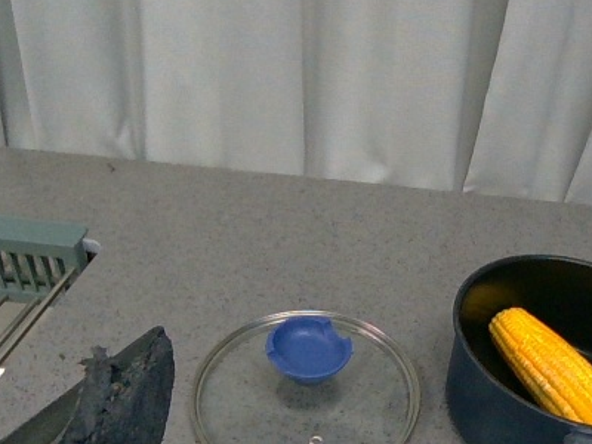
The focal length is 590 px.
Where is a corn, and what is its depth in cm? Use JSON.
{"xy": [549, 366], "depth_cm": 40.5}
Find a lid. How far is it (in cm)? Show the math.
Pixel: (287, 435)
Edge pixels: (193, 402), (419, 402)
Size in the image = 419 - 193 = 226 px
True size ≈ 16.6 cm
Distance = focal length · true size / size in the image = 590 · 16.6 / 226 = 43.3 cm
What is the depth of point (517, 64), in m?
0.616
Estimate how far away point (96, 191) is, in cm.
68.5
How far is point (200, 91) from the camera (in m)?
0.693
